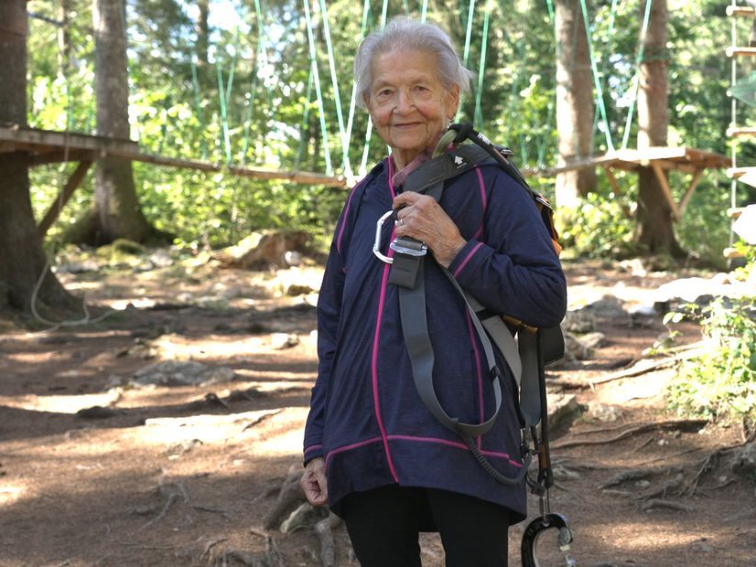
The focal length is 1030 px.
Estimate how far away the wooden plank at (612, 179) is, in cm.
1230.5
